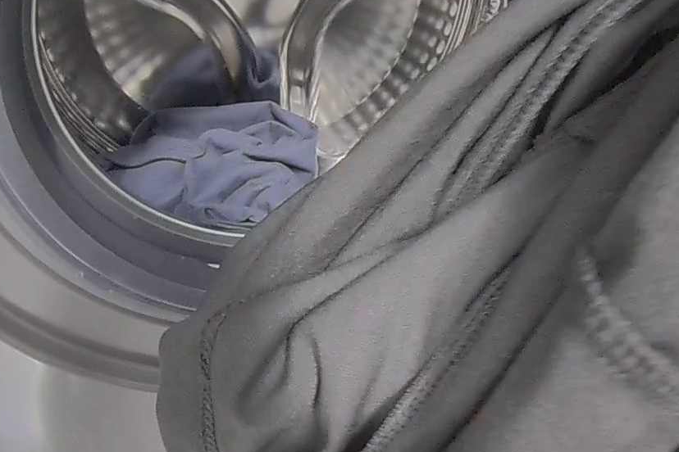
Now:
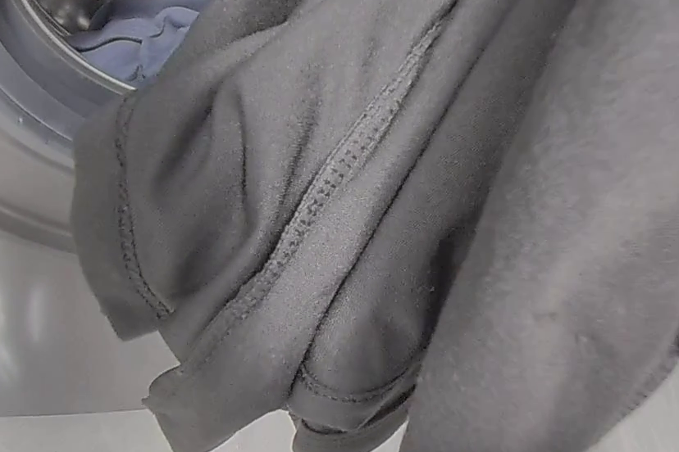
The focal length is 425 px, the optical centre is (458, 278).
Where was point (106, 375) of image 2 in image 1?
out of view
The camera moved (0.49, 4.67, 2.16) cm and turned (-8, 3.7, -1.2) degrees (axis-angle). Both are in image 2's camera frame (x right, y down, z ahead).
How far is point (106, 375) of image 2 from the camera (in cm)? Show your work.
Match in image 1: out of view, so can't triangulate
Depth ≈ 30.7 cm
